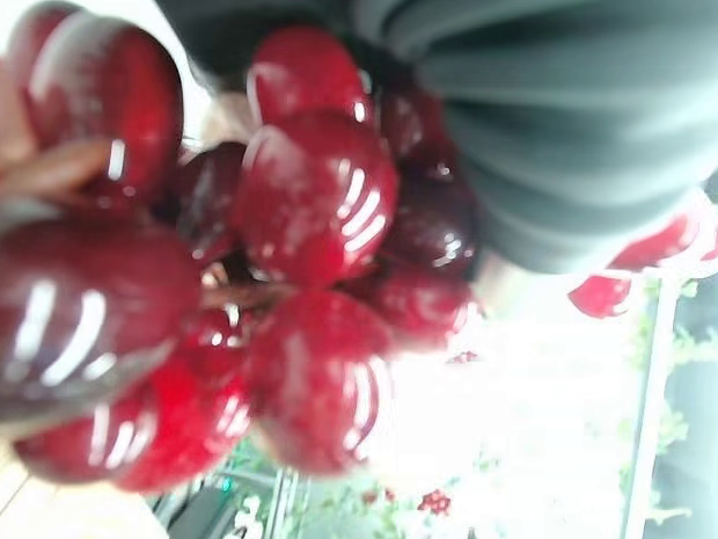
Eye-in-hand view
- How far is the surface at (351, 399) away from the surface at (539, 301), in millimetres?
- ~46 mm.
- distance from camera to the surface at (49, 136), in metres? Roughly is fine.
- ~0.07 m.
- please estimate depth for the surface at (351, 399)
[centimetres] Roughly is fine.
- ~7 cm.
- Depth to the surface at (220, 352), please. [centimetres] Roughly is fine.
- ~8 cm.
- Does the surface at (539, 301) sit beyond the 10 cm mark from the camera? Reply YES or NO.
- NO.
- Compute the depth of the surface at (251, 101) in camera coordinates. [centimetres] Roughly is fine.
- ~8 cm.
